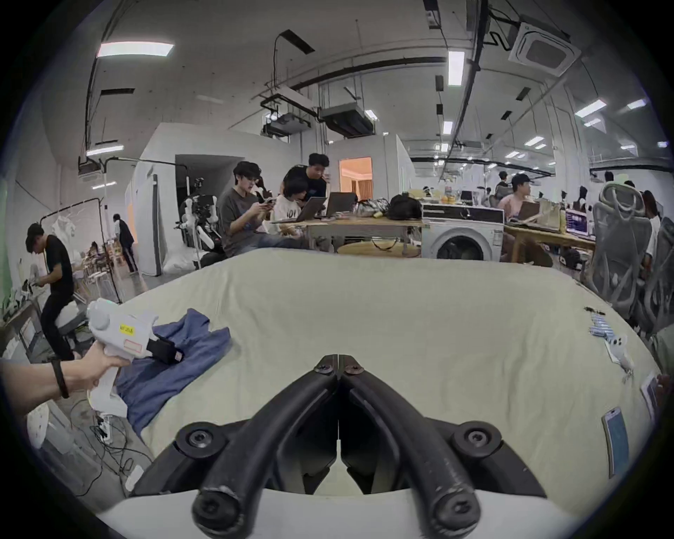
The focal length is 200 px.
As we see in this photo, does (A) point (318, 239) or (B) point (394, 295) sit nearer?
(B) point (394, 295)

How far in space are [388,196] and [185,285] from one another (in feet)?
19.58

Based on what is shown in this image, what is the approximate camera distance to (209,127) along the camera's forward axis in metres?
3.17

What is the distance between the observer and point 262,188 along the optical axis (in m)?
3.53

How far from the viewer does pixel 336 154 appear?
5828mm

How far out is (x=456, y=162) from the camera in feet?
20.11

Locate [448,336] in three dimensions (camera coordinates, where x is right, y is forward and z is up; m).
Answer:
(0.241, 0.373, -0.144)

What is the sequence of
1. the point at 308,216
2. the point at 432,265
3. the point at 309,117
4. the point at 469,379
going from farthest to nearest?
the point at 309,117, the point at 308,216, the point at 432,265, the point at 469,379

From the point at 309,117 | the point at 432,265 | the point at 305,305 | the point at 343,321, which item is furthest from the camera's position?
the point at 309,117

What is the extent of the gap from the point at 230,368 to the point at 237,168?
1.69 m

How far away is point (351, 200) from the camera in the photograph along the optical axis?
166.5cm

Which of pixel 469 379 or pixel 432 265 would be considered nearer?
pixel 469 379

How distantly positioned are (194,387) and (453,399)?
0.43 m

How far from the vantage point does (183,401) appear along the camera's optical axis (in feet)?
0.72

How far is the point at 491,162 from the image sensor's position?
5.60 metres

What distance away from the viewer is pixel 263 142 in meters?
4.63

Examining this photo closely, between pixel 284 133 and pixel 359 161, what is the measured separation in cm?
256.1

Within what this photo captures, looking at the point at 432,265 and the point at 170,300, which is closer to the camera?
the point at 170,300

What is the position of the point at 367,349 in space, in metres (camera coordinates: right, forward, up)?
(0.059, 0.363, -0.155)

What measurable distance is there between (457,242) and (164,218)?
14.461 ft

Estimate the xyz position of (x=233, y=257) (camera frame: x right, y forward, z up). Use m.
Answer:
(-0.641, 1.133, 0.076)

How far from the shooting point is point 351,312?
0.51 meters

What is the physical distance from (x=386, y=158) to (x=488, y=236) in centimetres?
539.0
